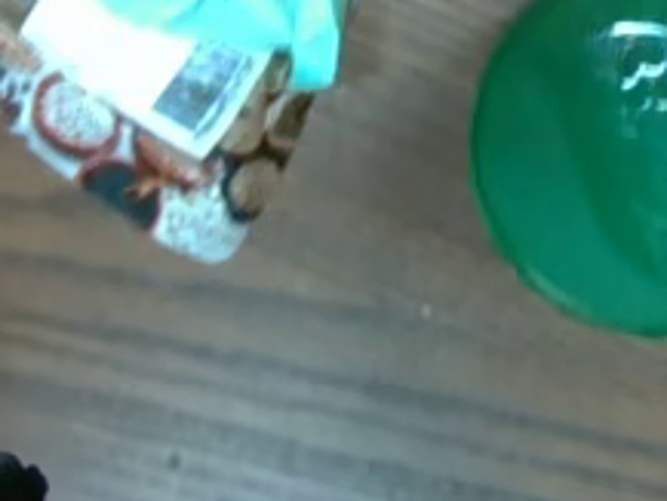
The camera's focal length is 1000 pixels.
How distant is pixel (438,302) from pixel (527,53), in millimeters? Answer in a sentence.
The direct distance between pixel (527,53) and pixel (438,302) works out to 109 millimeters.
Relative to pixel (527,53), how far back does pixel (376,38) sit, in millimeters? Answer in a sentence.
Relative to the camera, pixel (376,38) is deeper than pixel (527,53) by 89 millimeters.
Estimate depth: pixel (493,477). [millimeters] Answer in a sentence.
The camera sees pixel (493,477) at a depth of 263 millimeters.
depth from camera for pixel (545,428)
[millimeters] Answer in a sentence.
Measured from the camera, pixel (545,428) is 258 millimeters away.
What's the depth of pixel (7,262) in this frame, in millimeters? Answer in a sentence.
The range from the camera to pixel (7,262) is 279 millimeters.
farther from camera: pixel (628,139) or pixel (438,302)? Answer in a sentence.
Of pixel (628,139) and pixel (438,302), the camera is farther from pixel (438,302).
